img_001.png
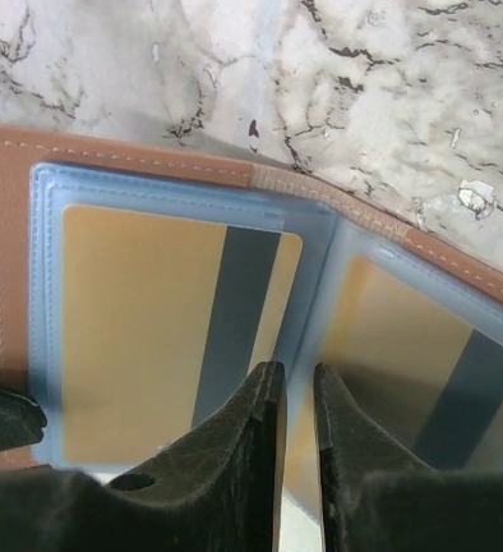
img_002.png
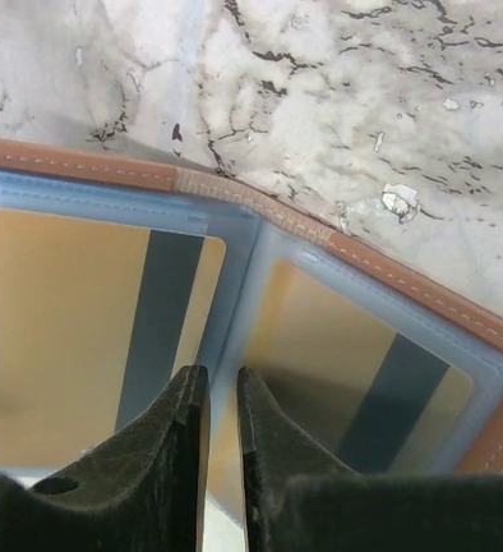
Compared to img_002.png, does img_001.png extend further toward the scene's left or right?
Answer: Left.
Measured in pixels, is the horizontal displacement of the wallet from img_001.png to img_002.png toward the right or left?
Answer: Left.
